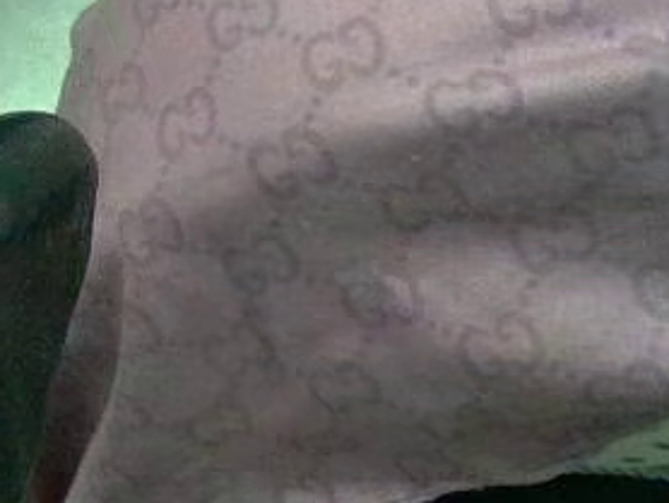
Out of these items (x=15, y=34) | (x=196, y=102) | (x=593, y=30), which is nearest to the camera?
(x=593, y=30)

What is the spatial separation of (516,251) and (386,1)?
0.168 ft

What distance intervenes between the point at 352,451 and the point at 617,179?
9.3 centimetres

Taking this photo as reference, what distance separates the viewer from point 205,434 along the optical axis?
22.9 centimetres

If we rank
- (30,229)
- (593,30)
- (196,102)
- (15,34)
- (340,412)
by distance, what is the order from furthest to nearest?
1. (15,34)
2. (340,412)
3. (196,102)
4. (593,30)
5. (30,229)

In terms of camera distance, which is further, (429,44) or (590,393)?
(590,393)

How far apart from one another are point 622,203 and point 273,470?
0.109 meters

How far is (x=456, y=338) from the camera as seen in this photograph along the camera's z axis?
0.191 m

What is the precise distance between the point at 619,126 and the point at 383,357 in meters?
0.068

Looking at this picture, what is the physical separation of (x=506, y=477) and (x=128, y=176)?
0.110m

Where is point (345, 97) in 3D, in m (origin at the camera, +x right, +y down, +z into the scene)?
(0.002, -0.027, 0.172)

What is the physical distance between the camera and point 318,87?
17.4cm

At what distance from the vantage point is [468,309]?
186mm

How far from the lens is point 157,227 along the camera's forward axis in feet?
0.638

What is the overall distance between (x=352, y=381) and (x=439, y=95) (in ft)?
0.226

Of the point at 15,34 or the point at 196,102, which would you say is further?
the point at 15,34

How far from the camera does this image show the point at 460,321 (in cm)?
18.9

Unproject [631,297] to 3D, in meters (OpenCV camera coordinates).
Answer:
(0.053, 0.008, 0.177)

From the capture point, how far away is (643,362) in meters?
0.183

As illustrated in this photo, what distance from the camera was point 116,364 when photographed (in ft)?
0.722

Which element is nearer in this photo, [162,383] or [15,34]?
[162,383]

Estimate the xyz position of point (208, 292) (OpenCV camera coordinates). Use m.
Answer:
(-0.026, 0.008, 0.201)

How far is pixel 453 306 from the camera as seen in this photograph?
18.7cm
